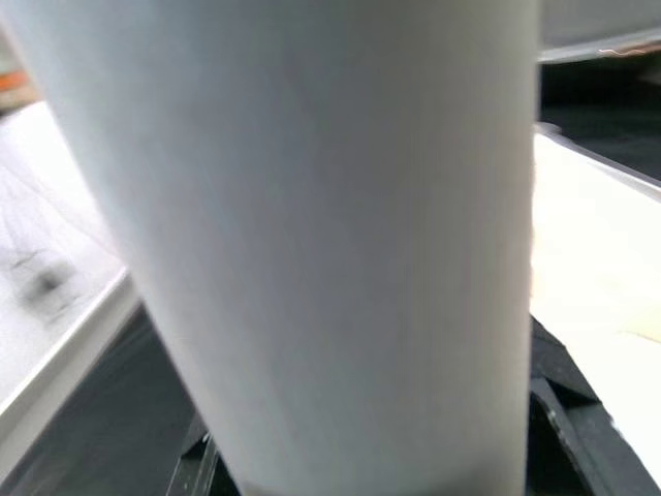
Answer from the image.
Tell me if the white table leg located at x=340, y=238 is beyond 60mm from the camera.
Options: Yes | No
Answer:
No
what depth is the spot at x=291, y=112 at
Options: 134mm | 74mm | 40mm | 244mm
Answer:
40mm
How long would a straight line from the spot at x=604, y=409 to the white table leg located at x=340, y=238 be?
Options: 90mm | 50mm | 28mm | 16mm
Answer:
50mm
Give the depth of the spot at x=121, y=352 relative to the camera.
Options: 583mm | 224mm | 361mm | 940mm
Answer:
361mm
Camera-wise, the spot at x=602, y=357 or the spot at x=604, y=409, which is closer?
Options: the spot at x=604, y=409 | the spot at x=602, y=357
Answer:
the spot at x=604, y=409
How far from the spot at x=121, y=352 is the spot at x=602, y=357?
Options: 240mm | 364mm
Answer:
364mm
